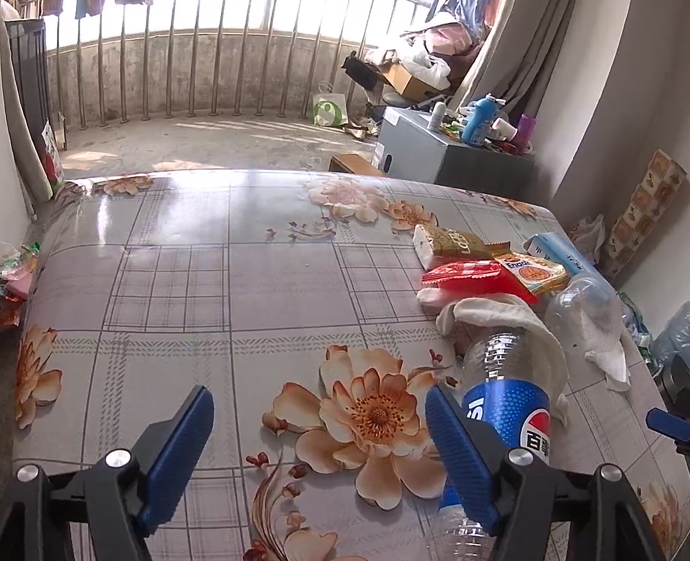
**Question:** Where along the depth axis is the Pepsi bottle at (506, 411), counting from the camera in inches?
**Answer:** 6.4

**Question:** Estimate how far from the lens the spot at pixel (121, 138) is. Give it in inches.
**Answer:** 59.2

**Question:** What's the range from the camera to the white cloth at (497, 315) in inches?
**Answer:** 8.5

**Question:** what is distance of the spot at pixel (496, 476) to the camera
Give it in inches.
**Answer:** 2.5

